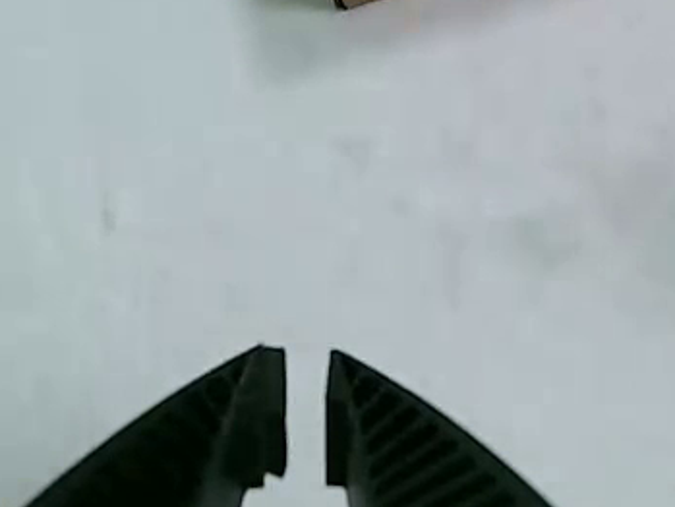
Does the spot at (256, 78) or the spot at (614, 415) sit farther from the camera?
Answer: Probably the spot at (256, 78).
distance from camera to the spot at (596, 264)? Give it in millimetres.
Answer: Around 244 millimetres.
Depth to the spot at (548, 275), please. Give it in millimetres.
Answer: The depth is 246 millimetres.
